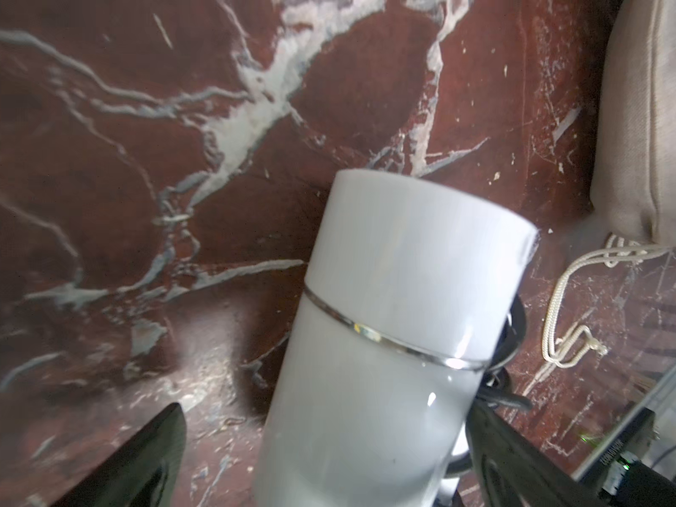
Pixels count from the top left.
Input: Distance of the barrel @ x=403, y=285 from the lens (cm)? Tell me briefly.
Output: The distance from the camera to the barrel @ x=403, y=285 is 7.5 centimetres.
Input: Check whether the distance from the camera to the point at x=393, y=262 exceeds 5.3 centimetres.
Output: yes
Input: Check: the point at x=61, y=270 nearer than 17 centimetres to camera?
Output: yes
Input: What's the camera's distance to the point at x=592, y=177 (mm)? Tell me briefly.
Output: The range from the camera to the point at x=592, y=177 is 219 millimetres.
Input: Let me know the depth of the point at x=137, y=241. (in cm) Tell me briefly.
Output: The point at x=137, y=241 appears at a camera distance of 9.3 centimetres.
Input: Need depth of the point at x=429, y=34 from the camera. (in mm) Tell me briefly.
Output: The point at x=429, y=34 sits 129 millimetres from the camera.
